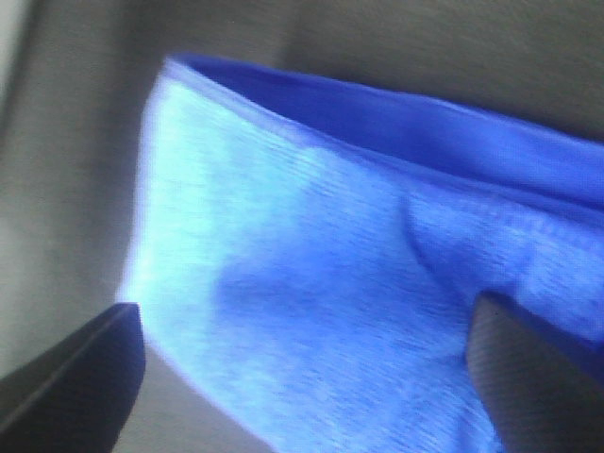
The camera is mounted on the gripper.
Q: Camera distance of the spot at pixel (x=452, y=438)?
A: 12.4 centimeters
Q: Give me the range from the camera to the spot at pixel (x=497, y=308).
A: 10.5 centimeters
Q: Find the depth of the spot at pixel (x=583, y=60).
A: 12.2 centimeters
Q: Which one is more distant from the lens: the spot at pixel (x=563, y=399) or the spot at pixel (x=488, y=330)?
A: the spot at pixel (x=488, y=330)
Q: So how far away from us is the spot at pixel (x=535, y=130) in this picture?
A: 12.4 centimeters
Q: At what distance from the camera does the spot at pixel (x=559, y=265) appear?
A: 11.3 centimeters
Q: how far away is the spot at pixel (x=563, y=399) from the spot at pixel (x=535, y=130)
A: 6.9 centimeters
